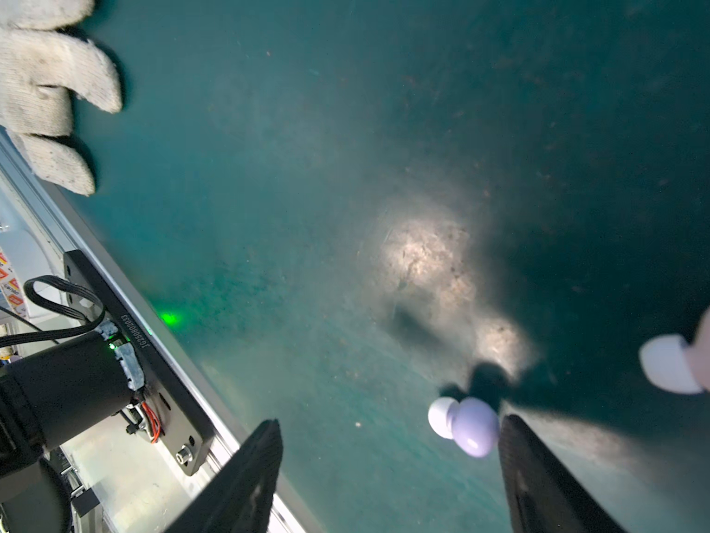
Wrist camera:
What's the range from the camera to the lilac earbud at <466, 422>? A rough figure will do. Answer: about 10 cm
What is the lateral distance, with direction, from the gripper tips to the lilac earbud at <466, 422>? A rough figure will do. Answer: 3 cm to the right
